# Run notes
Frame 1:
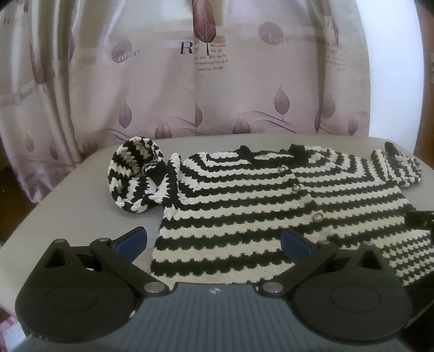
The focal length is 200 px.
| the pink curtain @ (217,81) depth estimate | 530 millimeters |
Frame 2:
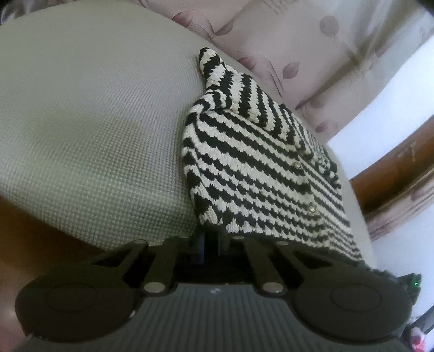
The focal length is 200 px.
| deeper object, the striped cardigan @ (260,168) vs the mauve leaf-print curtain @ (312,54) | the mauve leaf-print curtain |
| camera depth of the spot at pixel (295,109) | 711 millimeters |
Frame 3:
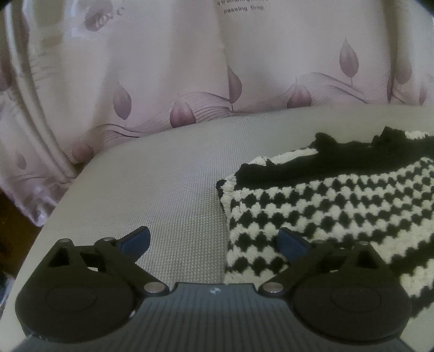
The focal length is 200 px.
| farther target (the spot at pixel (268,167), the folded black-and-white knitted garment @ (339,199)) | the spot at pixel (268,167) |
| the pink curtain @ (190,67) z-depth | 347 millimeters |
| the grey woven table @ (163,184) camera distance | 281 millimeters |
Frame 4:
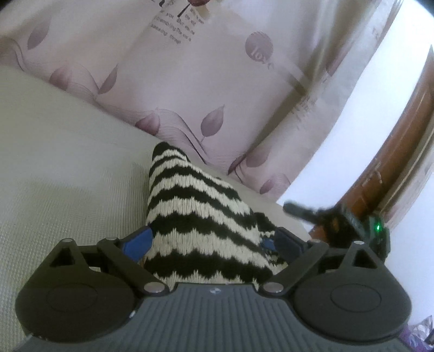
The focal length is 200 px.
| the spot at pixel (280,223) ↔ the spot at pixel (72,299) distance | 600 millimeters |
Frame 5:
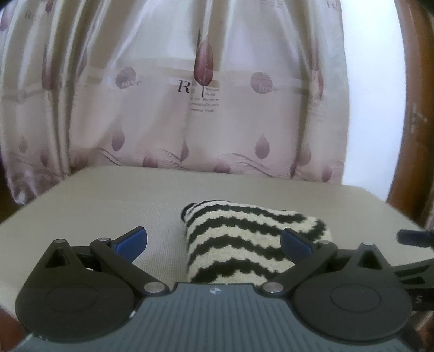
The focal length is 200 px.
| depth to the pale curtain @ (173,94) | 612 millimeters |
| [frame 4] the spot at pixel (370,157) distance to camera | 778 millimeters |
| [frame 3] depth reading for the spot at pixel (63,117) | 351 millimeters |
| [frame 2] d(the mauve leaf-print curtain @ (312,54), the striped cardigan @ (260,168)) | 556 millimeters |
